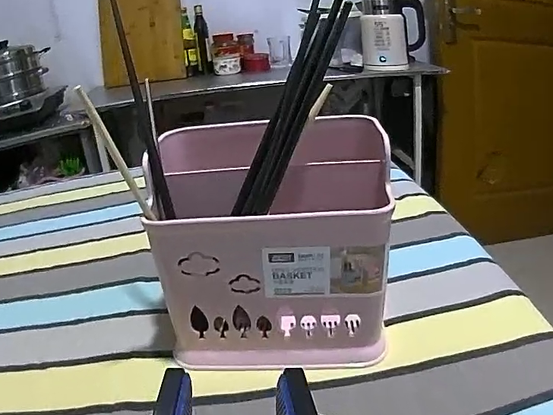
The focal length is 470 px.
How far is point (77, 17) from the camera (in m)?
1.55
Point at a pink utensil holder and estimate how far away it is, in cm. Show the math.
Position in the image: (285, 286)
Edges: (151, 249), (388, 239)
Size in pixels = √((388 - 151)² + (249 - 239)²) = 237 px
True size ≈ 13.7 cm
Depth = focal length × true size / size in pixels = 470 × 13.7 / 237 = 27.2 cm
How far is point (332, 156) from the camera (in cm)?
31.6
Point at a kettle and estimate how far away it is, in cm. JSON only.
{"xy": [387, 46], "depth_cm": 123.9}
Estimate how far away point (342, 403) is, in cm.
27.1
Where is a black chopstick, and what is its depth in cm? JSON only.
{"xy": [163, 204], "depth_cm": 29.6}
